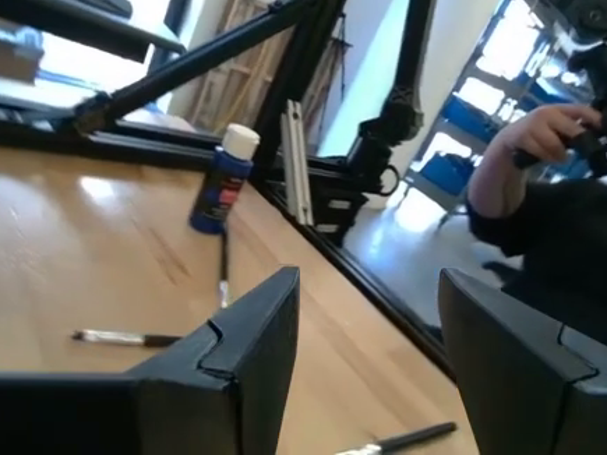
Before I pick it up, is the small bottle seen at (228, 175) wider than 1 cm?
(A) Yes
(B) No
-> A
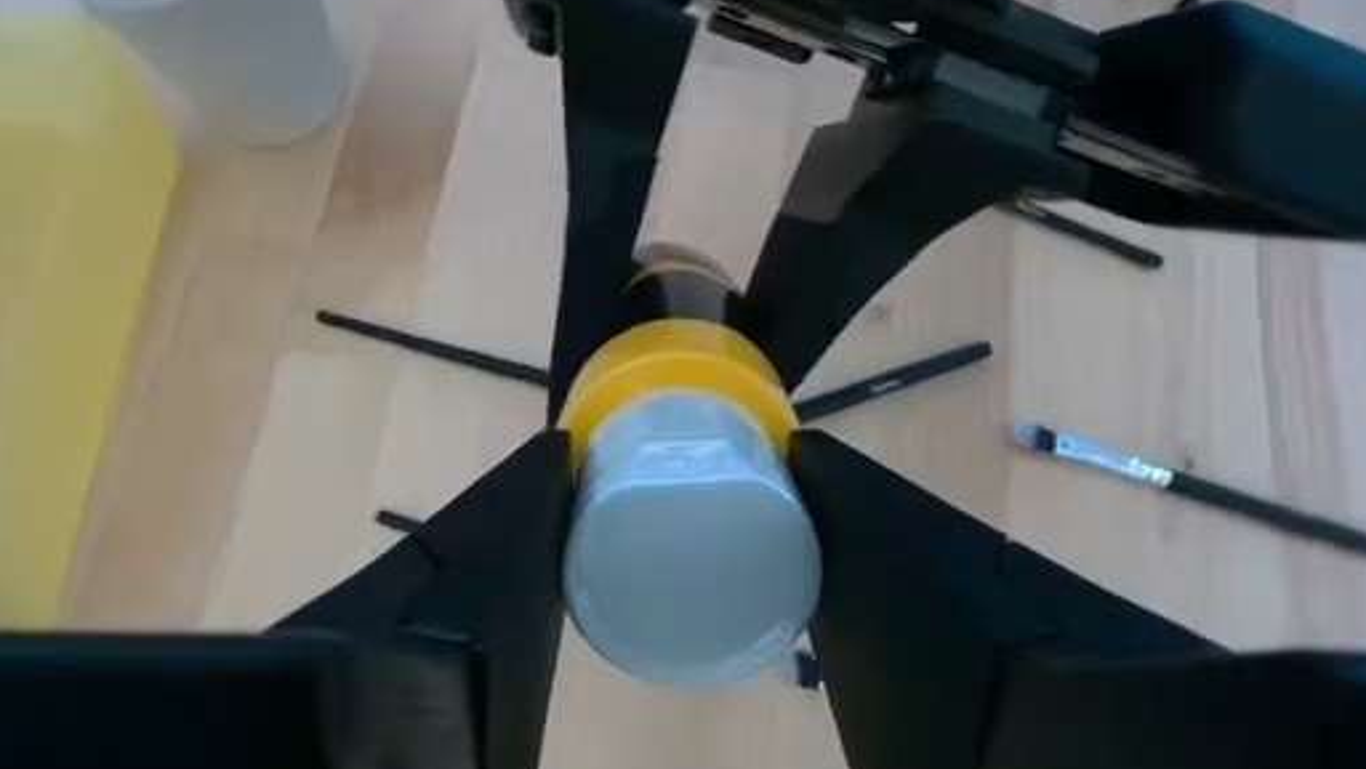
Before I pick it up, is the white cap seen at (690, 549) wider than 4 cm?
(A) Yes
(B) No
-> B
